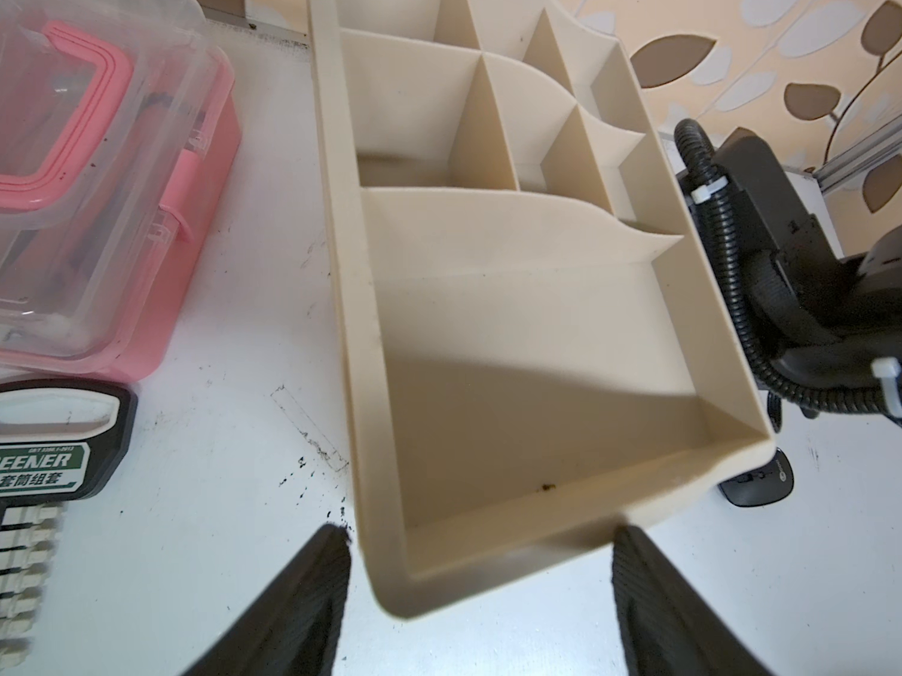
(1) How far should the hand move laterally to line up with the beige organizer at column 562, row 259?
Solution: I'd say 3.4 cm to the right.
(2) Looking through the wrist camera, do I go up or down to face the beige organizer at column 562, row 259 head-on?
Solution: Go up.
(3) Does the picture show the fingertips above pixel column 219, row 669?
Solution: Yes.
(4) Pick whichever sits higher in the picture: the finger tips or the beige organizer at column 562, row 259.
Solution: In the picture, the beige organizer at column 562, row 259 appears higher than the finger tips.
